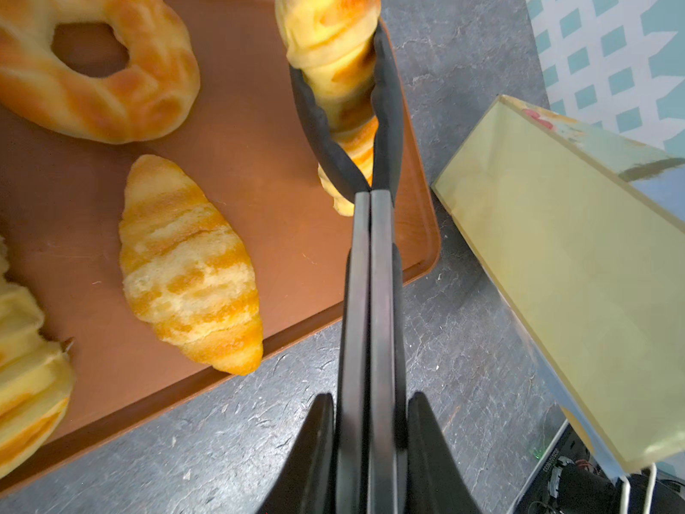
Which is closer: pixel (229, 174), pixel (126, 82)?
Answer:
Pixel (126, 82).
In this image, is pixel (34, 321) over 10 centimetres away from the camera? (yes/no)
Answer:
Yes.
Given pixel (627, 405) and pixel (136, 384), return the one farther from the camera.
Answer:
Pixel (136, 384).
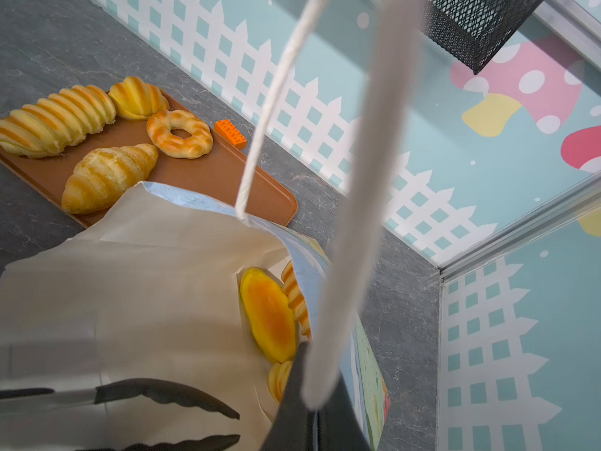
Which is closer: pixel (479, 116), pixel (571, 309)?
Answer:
Pixel (571, 309).
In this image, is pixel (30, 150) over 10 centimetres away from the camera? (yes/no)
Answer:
Yes.
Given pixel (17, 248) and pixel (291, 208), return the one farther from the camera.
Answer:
Pixel (291, 208).
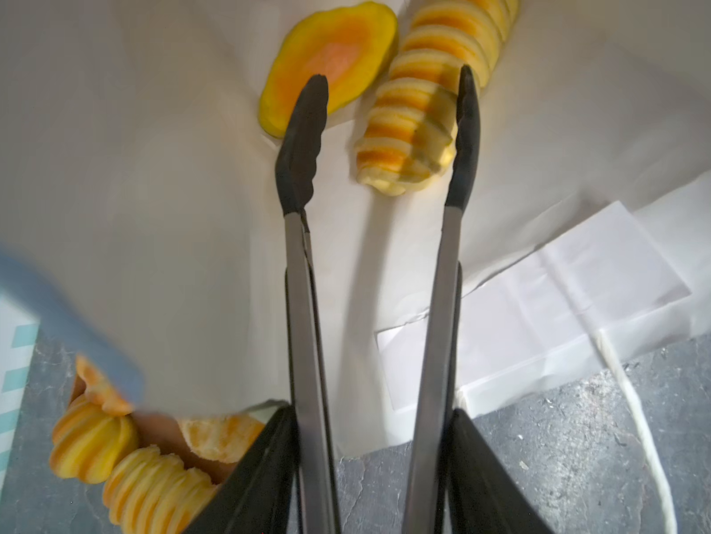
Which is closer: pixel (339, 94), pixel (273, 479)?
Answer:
Pixel (273, 479).
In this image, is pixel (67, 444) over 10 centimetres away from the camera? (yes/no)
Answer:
Yes.
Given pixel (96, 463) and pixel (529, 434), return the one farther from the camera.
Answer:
Pixel (96, 463).
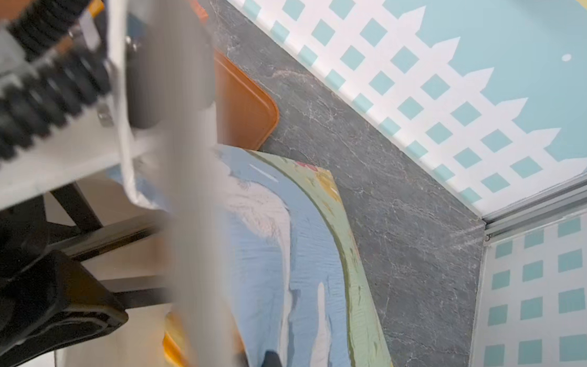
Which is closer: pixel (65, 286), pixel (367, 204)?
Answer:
Pixel (65, 286).
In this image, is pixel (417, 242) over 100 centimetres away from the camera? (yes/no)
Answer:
No.
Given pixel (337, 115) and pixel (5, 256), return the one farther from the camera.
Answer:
Pixel (337, 115).
